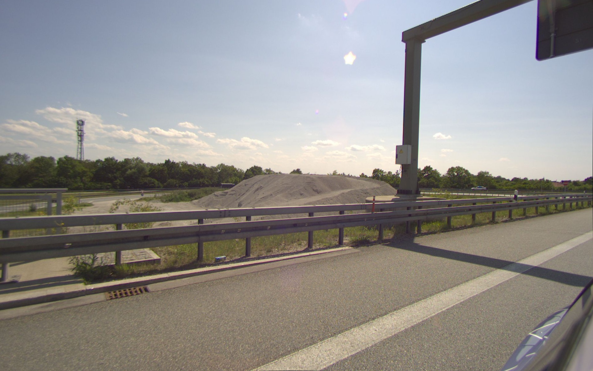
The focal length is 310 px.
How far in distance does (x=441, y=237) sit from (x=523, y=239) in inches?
82.3

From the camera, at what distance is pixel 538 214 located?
52.1 feet

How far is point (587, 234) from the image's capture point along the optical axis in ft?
30.3

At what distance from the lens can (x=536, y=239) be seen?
27.0 feet

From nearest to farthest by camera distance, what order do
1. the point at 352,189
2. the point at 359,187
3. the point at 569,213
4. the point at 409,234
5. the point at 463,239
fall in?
the point at 463,239, the point at 409,234, the point at 569,213, the point at 352,189, the point at 359,187

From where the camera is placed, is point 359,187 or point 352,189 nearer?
point 352,189

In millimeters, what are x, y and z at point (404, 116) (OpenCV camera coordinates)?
(4551, -2579, 12464)

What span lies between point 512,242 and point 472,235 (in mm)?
1085

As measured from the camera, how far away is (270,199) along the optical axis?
5541 cm

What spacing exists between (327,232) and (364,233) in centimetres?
117

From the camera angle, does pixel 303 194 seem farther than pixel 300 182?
No

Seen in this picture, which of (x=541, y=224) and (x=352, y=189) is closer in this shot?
(x=541, y=224)

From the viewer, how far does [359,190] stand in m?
61.3

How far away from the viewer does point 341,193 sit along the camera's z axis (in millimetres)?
57703

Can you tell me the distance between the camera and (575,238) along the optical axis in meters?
8.54

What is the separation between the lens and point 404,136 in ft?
41.0

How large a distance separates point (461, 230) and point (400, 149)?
3.97m

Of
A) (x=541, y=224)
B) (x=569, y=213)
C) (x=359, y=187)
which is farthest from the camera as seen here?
(x=359, y=187)

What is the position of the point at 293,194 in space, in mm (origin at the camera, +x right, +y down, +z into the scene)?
(271, 2265, 60652)

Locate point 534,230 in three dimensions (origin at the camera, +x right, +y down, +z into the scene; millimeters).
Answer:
(7917, 1529, 10021)

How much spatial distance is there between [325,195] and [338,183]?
404 inches

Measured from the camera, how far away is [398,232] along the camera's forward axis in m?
9.60

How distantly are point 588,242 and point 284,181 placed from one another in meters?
62.9
